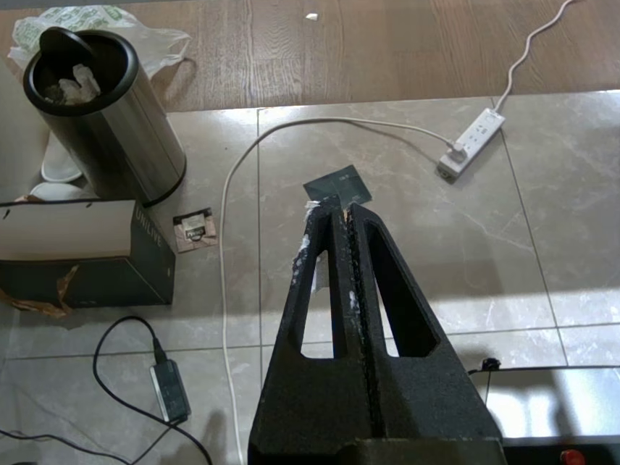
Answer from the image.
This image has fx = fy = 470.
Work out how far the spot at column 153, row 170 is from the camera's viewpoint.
40.4 in
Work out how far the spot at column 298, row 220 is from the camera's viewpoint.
42.8 in
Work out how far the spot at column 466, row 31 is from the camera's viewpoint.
53.2 in
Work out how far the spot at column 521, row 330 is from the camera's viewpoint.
38.5 in
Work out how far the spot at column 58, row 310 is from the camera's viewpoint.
37.4 in
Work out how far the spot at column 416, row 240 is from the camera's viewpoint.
42.0 in
